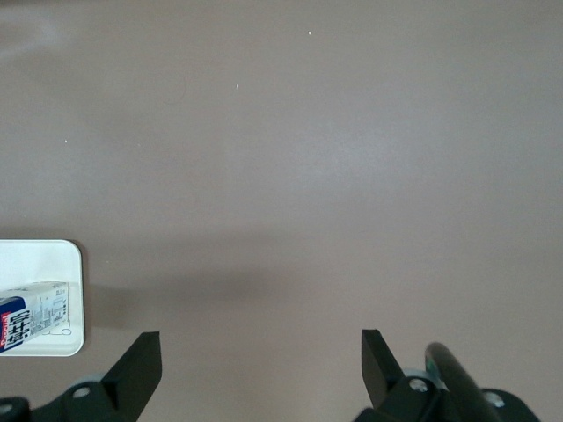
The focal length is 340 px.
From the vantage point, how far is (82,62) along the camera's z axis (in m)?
0.60

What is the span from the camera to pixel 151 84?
598 millimetres

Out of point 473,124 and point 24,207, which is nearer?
point 473,124

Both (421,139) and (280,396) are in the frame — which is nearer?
(421,139)

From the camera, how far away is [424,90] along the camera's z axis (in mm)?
582

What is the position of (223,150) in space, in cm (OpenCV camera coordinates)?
(-10.7, -10.9, 60.1)

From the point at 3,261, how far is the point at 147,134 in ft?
1.18

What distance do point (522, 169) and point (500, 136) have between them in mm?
69

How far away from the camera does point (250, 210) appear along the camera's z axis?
0.61m

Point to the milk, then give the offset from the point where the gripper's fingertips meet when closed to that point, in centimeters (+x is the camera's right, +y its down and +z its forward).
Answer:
[31,317], offset (-38.4, 10.5, 36.4)

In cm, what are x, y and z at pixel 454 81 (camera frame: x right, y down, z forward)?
(29.2, -22.5, 57.9)

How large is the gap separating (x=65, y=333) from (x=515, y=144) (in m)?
0.88

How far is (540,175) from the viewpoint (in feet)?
1.92

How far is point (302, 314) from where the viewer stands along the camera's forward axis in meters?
0.62

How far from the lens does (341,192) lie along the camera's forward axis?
0.60 metres

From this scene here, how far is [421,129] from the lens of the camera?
1.924 ft

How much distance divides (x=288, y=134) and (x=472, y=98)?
12.72 inches

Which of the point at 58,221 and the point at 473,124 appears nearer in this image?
the point at 473,124
